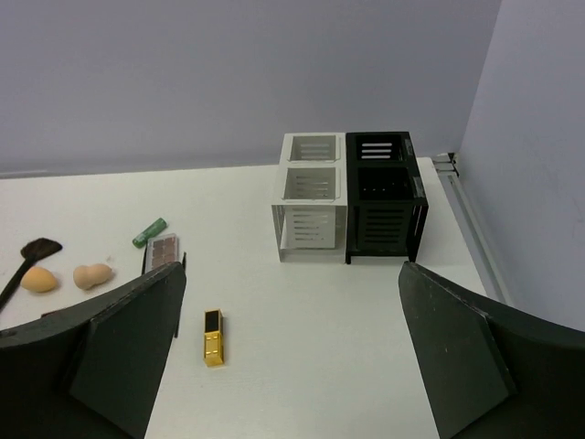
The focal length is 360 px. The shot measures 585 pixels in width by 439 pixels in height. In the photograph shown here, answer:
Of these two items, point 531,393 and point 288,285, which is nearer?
point 531,393

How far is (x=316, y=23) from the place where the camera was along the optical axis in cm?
62.2

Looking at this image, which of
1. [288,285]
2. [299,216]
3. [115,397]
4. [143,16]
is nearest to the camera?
[115,397]

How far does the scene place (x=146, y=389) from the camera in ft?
0.37

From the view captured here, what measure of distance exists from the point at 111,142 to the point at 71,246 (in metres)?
0.27

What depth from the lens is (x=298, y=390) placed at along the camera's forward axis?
0.45 metres

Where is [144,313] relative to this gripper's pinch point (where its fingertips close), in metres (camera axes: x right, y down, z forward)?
(-0.045, 0.009, -0.037)

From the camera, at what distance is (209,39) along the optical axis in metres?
0.65

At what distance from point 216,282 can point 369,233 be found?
0.837ft

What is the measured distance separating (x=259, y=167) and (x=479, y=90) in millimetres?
463

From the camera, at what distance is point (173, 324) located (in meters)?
0.14

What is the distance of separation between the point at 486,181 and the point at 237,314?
50.3 cm

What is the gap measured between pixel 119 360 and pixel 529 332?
9.8 cm

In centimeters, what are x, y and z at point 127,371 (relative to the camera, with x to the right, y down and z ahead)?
(-4.5, 4.3, 10.0)

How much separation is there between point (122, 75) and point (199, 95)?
152 mm

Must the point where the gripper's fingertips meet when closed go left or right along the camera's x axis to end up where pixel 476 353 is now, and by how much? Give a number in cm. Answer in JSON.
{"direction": "right", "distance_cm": 4.4}

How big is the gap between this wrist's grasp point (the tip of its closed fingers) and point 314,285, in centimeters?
42.0

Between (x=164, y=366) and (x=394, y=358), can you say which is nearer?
(x=164, y=366)

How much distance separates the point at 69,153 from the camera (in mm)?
843

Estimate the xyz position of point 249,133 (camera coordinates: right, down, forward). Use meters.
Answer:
(-0.085, -0.184, 0.783)

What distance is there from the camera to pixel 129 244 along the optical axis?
659 mm

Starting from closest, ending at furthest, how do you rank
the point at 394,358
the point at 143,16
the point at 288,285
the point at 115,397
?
the point at 115,397, the point at 394,358, the point at 288,285, the point at 143,16

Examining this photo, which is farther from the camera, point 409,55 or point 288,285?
point 409,55

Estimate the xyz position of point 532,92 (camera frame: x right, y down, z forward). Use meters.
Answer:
(0.352, -0.181, 0.515)

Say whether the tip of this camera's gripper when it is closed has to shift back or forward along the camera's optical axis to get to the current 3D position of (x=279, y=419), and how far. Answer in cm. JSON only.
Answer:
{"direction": "forward", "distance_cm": 27.9}

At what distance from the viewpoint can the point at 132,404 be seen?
103mm

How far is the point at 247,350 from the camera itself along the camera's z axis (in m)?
0.49
